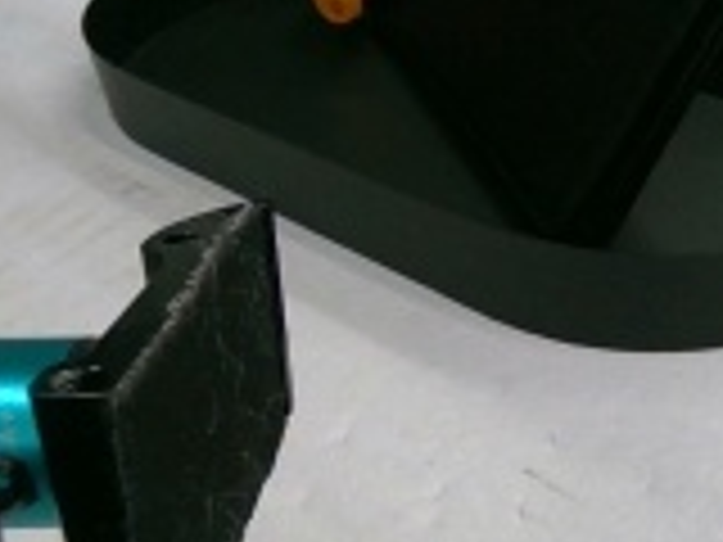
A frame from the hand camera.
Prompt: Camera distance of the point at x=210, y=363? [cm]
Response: 9.7 cm.

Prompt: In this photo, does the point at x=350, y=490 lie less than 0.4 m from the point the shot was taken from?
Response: Yes.

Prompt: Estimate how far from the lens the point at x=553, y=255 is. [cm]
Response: 22.4 cm.

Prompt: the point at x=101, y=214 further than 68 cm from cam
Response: No.

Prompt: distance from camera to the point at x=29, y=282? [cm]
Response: 29.2 cm.

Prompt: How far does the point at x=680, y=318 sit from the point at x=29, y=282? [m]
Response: 0.180 m.

